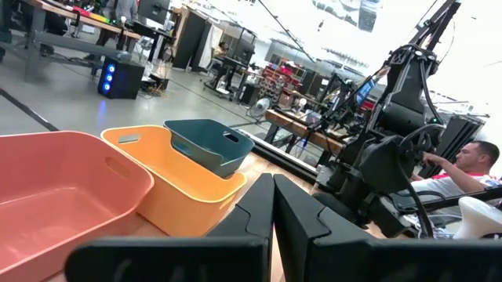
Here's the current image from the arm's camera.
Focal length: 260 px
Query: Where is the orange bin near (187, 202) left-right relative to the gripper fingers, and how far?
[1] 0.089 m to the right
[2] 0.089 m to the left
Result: 2
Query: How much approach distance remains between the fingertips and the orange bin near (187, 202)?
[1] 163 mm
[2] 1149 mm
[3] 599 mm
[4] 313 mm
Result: 1
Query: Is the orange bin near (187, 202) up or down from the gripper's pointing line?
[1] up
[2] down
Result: 2
